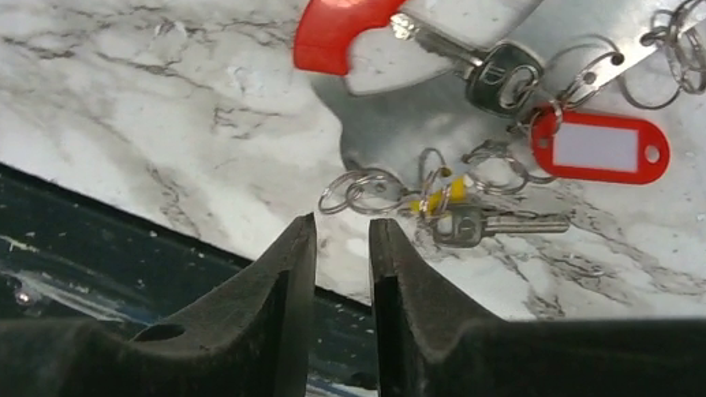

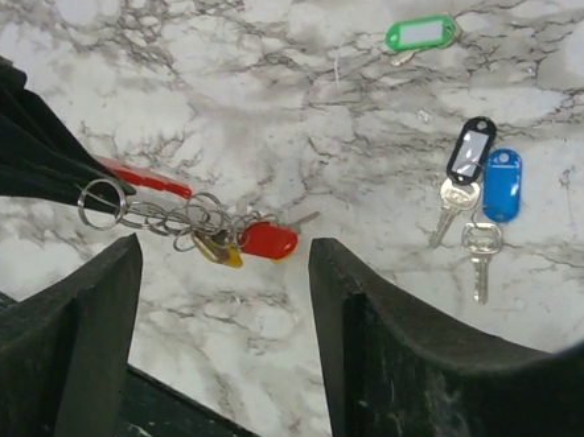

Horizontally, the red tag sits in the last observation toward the left.
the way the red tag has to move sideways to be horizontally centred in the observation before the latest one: left.
